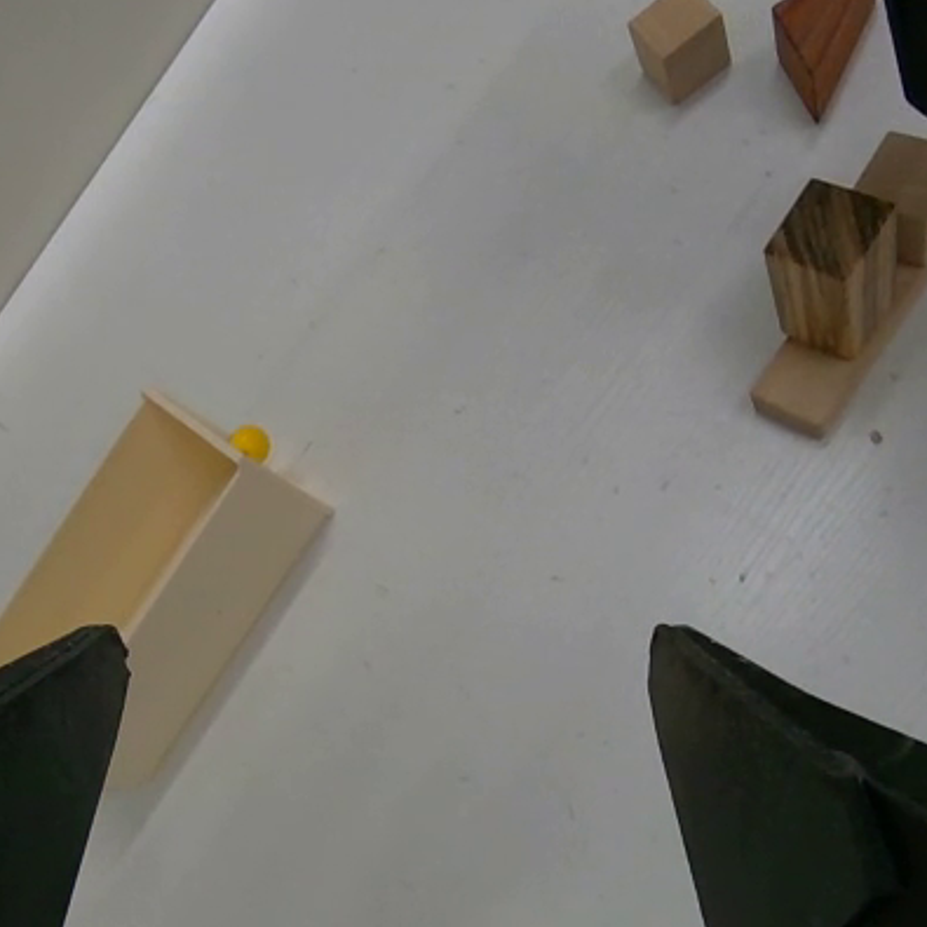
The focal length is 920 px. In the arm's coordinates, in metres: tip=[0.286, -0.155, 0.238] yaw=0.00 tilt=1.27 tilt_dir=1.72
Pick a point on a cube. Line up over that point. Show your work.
Cube: pixel (681, 50)
Spot straight below the gripper: (678, 771)
Offset right in the image ≈ 0.042 m
Offset up in the image ≈ 0.296 m
Image right, in the arm's axes = (cos(yaw), sin(yaw)) = (cos(0.00), sin(0.00)) = (1.000, 0.000)
Image up, in the arm's axes = (-sin(yaw), cos(yaw)) = (0.000, 1.000)
Move = offset right × image right + offset up × image up = 0.042 × (1.000, 0.000) + 0.296 × (0.000, 1.000) = (0.042, 0.296) m
Goal = tip + move = (0.286, -0.155) + (0.042, 0.296) = (0.328, 0.141) m
Length of the move = √(0.042² + 0.296²) = 0.299 m
Lined up already (within 0.02 m)? 0.299 ≥ 0.02, so no
